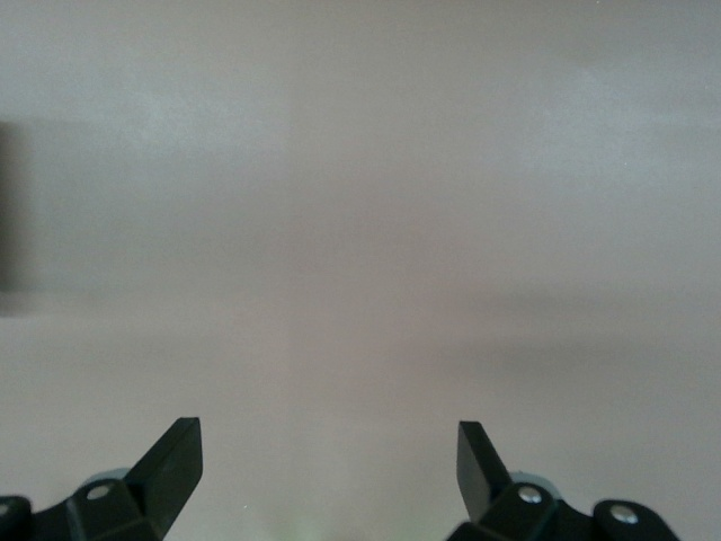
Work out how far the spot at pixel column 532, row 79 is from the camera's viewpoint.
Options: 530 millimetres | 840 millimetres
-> 530 millimetres
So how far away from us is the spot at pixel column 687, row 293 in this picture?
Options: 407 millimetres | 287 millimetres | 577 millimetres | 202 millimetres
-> 577 millimetres
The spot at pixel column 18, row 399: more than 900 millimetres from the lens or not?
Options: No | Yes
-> No
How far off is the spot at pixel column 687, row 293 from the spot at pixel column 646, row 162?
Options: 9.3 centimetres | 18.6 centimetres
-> 18.6 centimetres
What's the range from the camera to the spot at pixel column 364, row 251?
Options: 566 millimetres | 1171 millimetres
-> 566 millimetres
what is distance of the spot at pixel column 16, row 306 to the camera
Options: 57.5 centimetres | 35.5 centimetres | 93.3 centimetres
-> 57.5 centimetres
